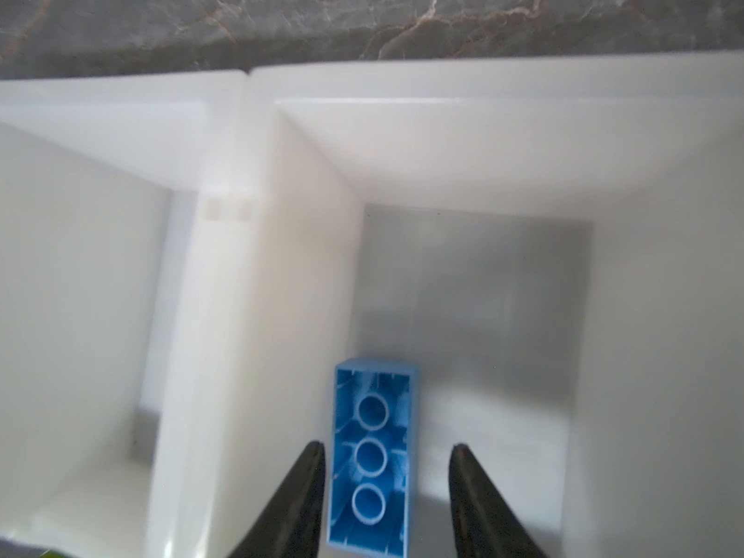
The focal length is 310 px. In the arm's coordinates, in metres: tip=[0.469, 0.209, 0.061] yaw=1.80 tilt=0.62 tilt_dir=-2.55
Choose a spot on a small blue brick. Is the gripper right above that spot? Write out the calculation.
Small blue brick: pixel (375, 433)
Where the gripper would land: (403, 426)
Offset right in the picture ≈ -0.011 m
Offset up in the picture ≈ -0.004 m
Picture right, in the arm's axes = (cos(yaw), sin(yaw)) = (cos(1.80), sin(1.80)) = (-0.227, 0.974)
Picture up, in the arm's axes = (-sin(yaw), cos(yaw)) = (-0.974, -0.227)
Move = offset right · picture right + offset up · picture up = -0.011 · (-0.227, 0.974) + (-0.004) · (-0.974, -0.227) = (0.006, -0.010) m
New position = tip + move = (0.469, 0.209) + (0.006, -0.010) = (0.475, 0.199) m
Length of the move = √(0.006² + (-0.010)²) = 0.012 m
Lined up (within 0.02 m)? 0.012 < 0.02, so yes
